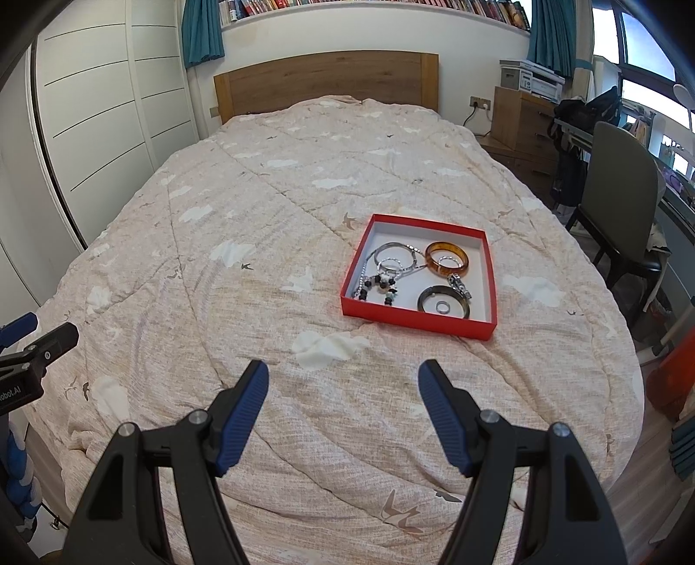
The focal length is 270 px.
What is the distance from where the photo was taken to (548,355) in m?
0.270

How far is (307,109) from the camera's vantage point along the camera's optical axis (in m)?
1.224

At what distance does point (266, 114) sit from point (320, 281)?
4.959ft

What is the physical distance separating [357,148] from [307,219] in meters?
0.537

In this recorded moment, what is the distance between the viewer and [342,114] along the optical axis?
1.191 metres

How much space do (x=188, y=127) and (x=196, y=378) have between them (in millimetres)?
2097

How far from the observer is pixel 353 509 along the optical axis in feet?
0.635

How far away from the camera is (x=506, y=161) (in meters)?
1.357

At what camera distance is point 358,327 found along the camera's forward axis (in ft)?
1.124

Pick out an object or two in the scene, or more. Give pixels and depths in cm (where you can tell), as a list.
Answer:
- beaded chain [382,287]
- amber bangle [448,260]
- shallow red tray [415,320]: 32.2 cm
- grey chair [621,209]
- dark bangle [443,300]

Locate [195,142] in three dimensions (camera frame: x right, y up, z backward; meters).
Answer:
(-1.193, 1.211, -1.649)

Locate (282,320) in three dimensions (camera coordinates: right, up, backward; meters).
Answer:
(-0.084, -0.038, -0.355)

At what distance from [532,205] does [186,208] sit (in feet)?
3.059

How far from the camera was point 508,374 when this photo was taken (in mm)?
270

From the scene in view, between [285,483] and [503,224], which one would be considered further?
[503,224]

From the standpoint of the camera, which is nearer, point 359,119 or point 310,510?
point 310,510

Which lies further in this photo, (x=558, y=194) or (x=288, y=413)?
(x=558, y=194)

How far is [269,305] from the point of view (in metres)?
0.374
